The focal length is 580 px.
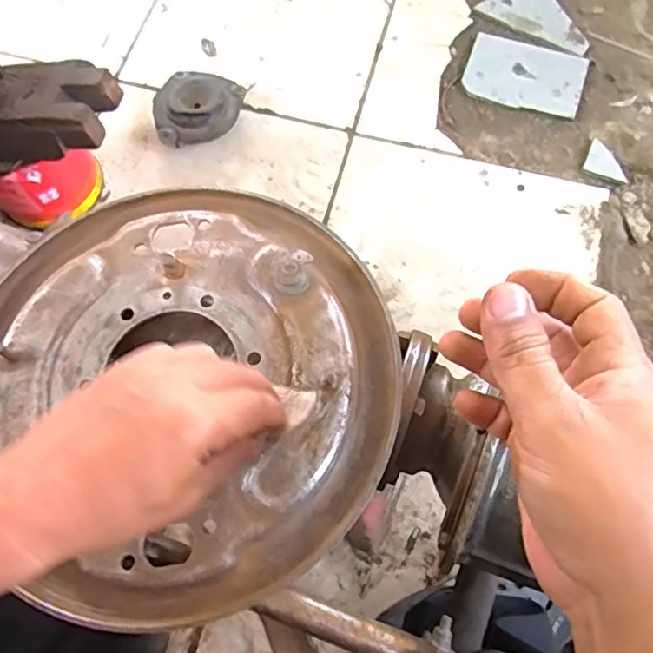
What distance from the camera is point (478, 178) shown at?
88.2 cm

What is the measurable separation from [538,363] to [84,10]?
1.081 meters

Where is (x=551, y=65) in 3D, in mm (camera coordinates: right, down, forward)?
(367, -425, 946)

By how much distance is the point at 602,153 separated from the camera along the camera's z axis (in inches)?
35.03

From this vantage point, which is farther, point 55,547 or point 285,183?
point 285,183

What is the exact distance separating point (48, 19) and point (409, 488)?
952mm

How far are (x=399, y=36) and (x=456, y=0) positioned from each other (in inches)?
5.02

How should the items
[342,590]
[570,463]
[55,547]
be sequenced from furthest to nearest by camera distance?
1. [342,590]
2. [55,547]
3. [570,463]

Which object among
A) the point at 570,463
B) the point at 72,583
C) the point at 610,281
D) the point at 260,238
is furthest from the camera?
the point at 610,281

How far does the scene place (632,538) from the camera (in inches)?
7.38

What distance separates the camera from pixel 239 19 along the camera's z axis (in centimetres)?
99.3

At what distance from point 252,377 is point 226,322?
10.8cm

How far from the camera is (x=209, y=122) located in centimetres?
87.2

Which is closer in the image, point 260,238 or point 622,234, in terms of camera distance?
point 260,238

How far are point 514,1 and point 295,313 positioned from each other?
34.66 inches

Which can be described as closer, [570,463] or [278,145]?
[570,463]

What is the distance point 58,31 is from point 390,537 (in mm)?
953

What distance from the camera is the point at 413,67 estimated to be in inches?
37.75

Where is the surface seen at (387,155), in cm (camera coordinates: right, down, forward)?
(9.5, -26.5, 89.9)

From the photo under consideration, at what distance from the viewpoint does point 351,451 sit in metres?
0.378

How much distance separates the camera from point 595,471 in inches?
7.69

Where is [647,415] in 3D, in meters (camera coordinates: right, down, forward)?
(0.115, 0.032, 0.209)

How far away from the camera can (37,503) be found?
0.791 feet
